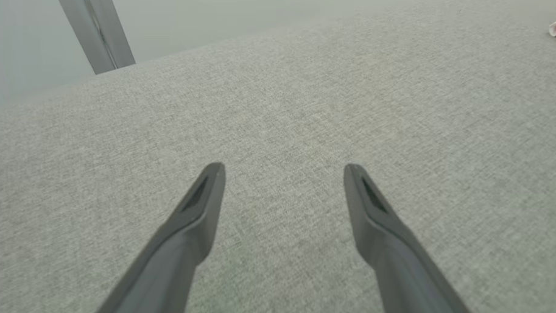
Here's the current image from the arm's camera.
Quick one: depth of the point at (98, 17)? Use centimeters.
Approximately 48.3cm.
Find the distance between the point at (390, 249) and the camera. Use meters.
Approximately 0.072m.
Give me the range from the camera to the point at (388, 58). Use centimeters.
Approximately 23.7cm.
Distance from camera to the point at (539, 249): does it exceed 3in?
Yes.
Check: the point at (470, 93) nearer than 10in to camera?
Yes.
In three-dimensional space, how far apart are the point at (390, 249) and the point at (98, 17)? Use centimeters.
Approximately 58.3cm.
